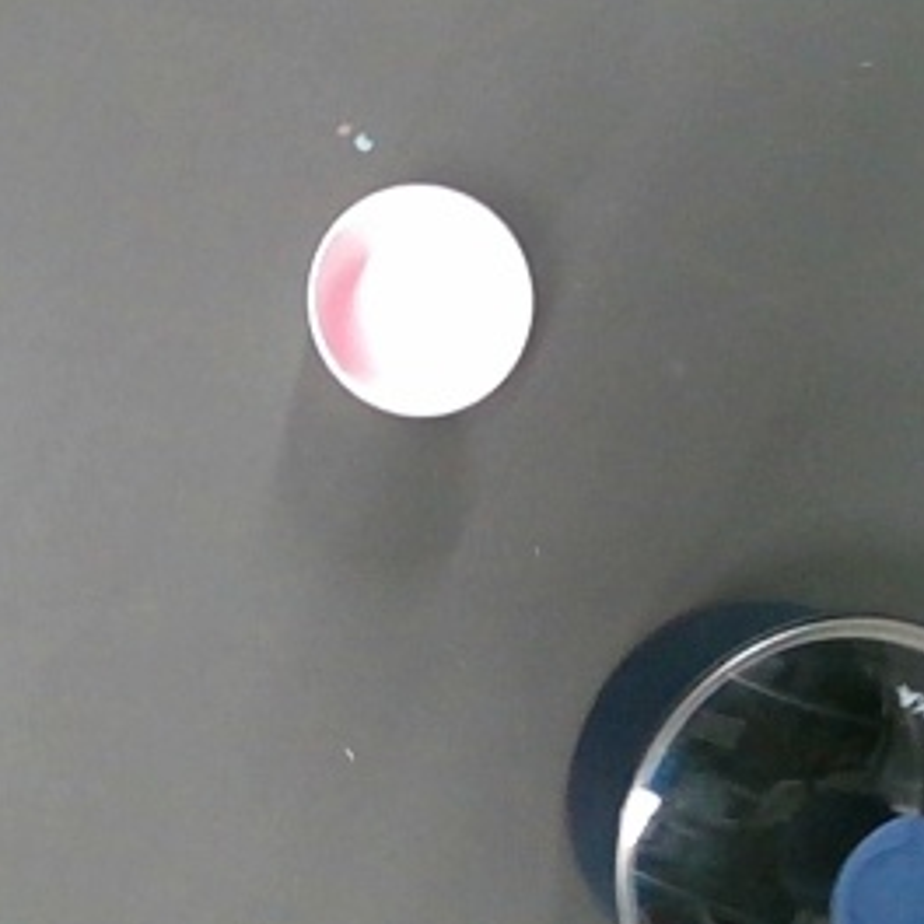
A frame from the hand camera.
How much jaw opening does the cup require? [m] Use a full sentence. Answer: The span of the cup from edge to edge is 0.077 metres.
